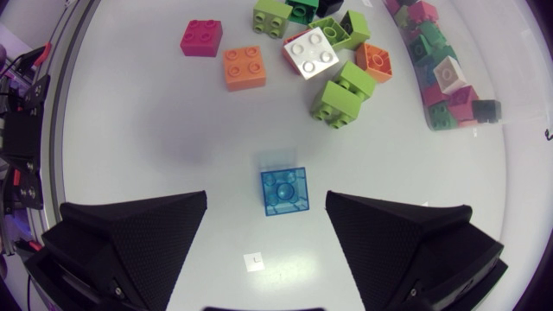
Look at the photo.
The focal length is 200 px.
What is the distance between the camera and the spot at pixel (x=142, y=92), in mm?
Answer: About 156 mm
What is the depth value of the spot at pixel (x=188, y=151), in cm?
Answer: About 15.4 cm
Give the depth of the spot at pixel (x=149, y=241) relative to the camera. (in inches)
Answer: About 2.1 in
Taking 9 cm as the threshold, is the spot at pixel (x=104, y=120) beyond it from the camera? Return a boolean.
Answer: True
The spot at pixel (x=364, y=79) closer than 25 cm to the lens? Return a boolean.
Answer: True
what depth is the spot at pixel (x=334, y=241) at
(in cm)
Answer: About 15.5 cm
